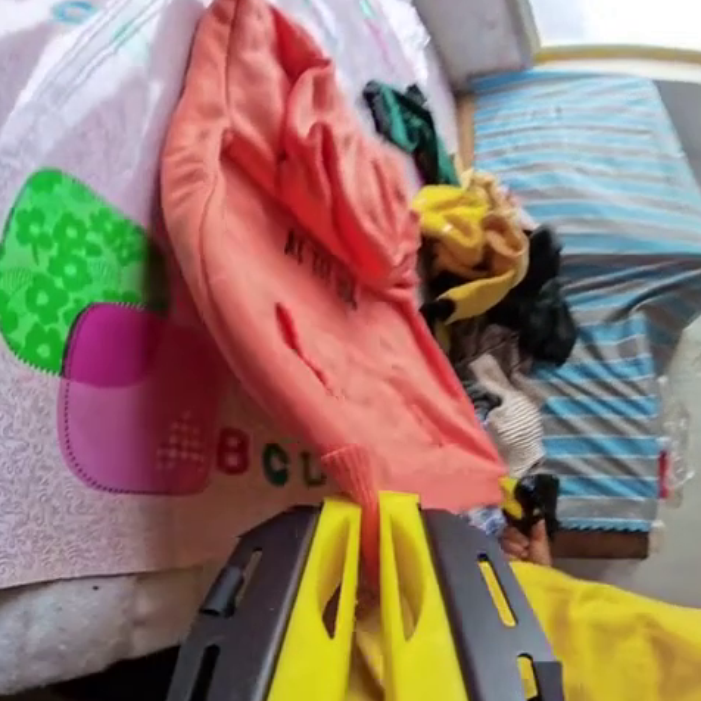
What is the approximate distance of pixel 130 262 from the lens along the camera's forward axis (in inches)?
10.95

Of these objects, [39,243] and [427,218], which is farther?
[427,218]

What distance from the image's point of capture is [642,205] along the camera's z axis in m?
1.405

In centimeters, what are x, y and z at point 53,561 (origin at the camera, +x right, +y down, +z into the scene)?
(-17.0, 10.3, 17.5)

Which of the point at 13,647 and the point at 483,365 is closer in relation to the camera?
the point at 13,647

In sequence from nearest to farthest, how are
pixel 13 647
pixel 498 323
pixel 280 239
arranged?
pixel 13 647 → pixel 280 239 → pixel 498 323

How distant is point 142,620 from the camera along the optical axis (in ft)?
0.710

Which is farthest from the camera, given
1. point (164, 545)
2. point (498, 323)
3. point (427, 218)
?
point (498, 323)

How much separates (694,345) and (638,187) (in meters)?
0.943

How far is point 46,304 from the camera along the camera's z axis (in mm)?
210

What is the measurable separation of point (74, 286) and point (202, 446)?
152mm

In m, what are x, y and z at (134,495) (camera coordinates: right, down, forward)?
(-0.144, 0.086, 0.240)

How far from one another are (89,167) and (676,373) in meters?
2.393

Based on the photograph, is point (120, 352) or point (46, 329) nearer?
point (46, 329)

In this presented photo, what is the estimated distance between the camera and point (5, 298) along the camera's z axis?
179 millimetres

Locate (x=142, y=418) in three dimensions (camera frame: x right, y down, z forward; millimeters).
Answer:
(-142, 39, 262)

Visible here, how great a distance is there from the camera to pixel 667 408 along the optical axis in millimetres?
1314

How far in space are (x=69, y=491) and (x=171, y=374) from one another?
0.116 meters

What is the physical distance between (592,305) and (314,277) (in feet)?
4.490

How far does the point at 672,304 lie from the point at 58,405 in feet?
6.113

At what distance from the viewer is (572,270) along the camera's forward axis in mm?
1524

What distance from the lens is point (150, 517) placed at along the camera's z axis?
0.808ft

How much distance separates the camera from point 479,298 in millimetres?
954
